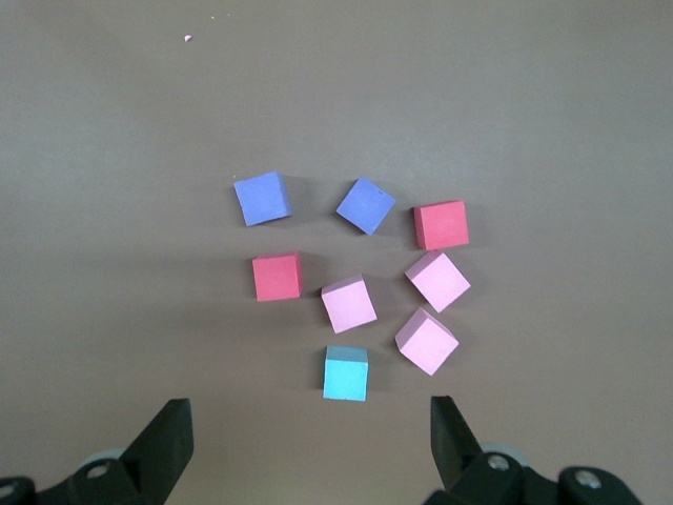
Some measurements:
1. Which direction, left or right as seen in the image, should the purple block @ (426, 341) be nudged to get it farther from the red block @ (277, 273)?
right
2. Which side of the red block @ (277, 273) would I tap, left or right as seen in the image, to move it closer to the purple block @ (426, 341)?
left
